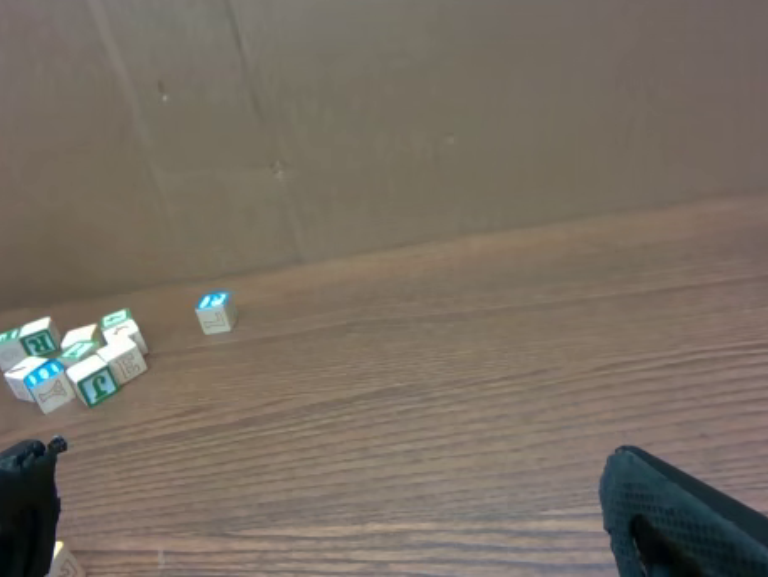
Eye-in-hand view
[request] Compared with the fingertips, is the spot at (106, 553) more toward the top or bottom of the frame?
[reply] bottom
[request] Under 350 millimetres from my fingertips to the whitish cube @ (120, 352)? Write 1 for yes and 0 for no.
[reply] 0
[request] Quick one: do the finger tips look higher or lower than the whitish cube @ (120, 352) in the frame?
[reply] lower
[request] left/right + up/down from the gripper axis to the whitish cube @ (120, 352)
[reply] left 203 millimetres, then down 200 millimetres
